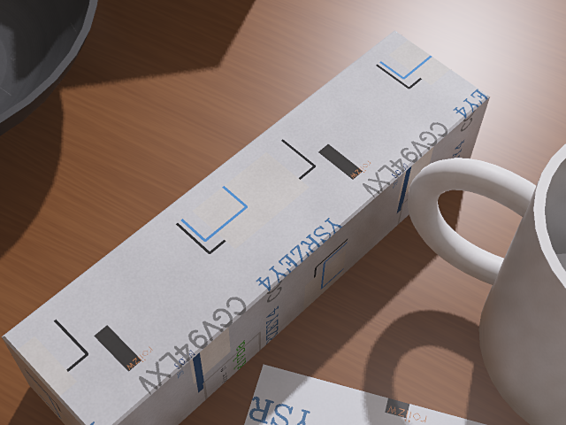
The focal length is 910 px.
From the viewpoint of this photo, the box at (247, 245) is 11.4 inches away.
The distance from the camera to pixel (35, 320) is 10.8 inches.
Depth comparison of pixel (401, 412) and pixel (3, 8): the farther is pixel (3, 8).
